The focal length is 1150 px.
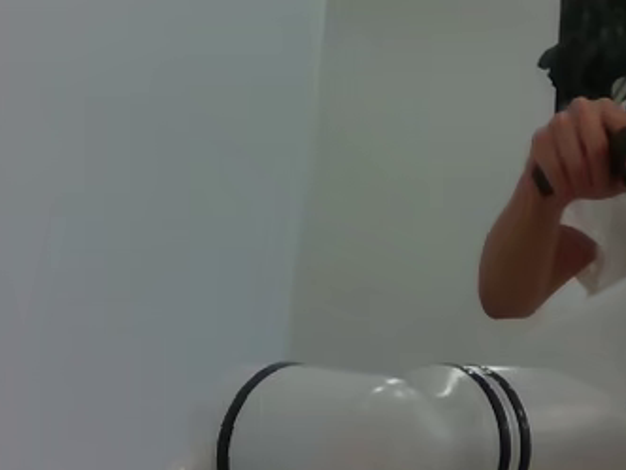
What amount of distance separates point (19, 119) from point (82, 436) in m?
0.261

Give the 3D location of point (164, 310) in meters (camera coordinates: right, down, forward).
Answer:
(-0.117, 0.060, 0.907)

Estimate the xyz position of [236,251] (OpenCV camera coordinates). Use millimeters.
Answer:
(-61, 14, 918)

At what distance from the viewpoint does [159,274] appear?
0.913 meters

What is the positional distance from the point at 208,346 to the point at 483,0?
1.221 m

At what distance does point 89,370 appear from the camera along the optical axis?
2.943 ft

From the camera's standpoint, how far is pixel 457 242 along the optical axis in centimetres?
185.6

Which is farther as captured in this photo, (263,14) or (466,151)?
(466,151)

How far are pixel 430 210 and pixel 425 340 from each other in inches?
8.38

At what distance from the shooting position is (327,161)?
1888 mm

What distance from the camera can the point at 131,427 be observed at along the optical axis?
0.889 metres

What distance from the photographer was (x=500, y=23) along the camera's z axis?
1.949 m

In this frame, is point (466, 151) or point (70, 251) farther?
point (466, 151)

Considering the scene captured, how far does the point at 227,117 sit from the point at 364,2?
106.5cm

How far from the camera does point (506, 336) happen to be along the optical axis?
183.3cm

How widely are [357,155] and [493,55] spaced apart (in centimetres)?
29.2

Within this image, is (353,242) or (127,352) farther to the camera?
(353,242)

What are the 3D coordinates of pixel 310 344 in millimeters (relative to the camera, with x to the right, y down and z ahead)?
(-5, 173, 1820)

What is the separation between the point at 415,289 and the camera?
1.838 metres

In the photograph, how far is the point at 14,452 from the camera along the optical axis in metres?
0.885

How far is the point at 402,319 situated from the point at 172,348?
960mm
